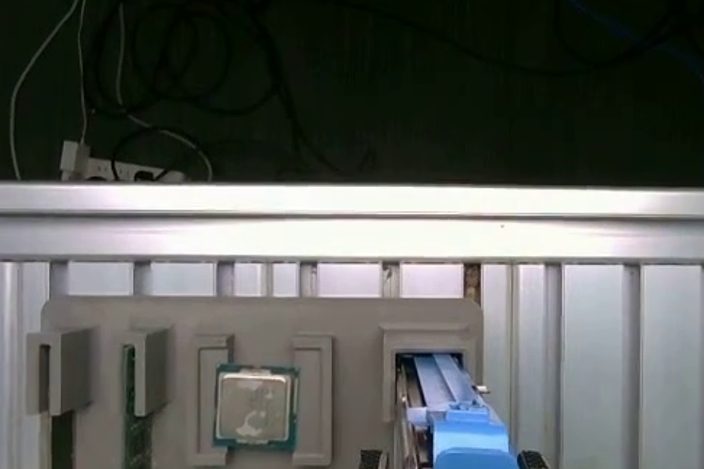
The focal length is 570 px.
Question: If the photo were cut vertically halfway between the disk seen at (454,410) and the processor chip seen at (257,407), would the disk seen at (454,410) be on the left or right piece?
Answer: right

Question: Printed on a clear overhead transparency and flipped over, which side of the processor chip seen at (257,407) would the disk seen at (454,410) show up on, left or right?
Answer: left

Question: A shout from the camera bounces off each object. Which of the processor chip seen at (257,407) or the disk seen at (454,410) sends its echo back slower?
Answer: the processor chip

